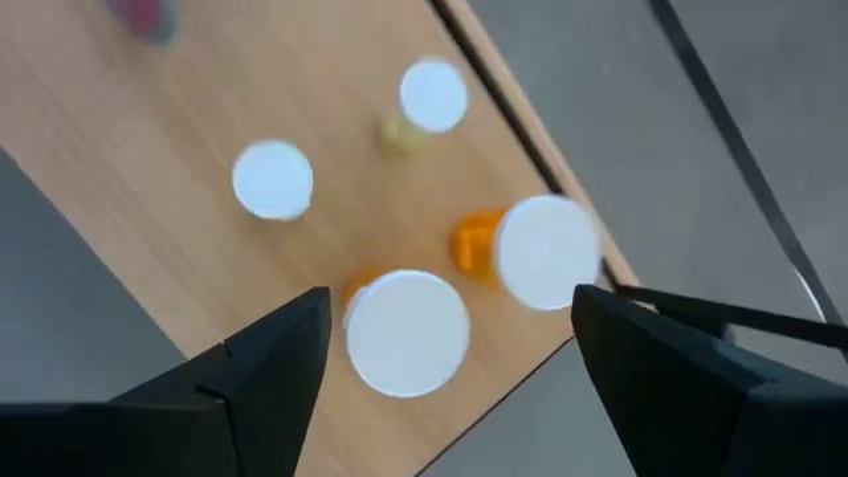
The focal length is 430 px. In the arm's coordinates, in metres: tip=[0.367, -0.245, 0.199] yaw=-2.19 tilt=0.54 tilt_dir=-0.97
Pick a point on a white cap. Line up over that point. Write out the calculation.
White cap: pixel (407, 325)
Going straight down, the gripper lands at: (423, 306)
Offset right in the image ~ -0.006 m
Offset up in the image ~ -0.007 m
Image right, in the arm's axes = (cos(yaw), sin(yaw)) = (cos(-2.19), sin(-2.19)) = (-0.580, -0.814)
Image up, in the arm's axes = (-sin(yaw), cos(yaw)) = (0.814, -0.580)
Move = offset right * image right + offset up * image up = -0.006 * (-0.580, -0.814) + (-0.007) * (0.814, -0.580) = (-0.002, 0.009) m
New position = tip + move = (0.367, -0.245) + (-0.002, 0.009) = (0.365, -0.236) m
Distance to move = sqrt((-0.002)**2 + 0.009**2) = 0.009 m
Already lined up (within 0.02 m)? 0.009 < 0.02, so yes
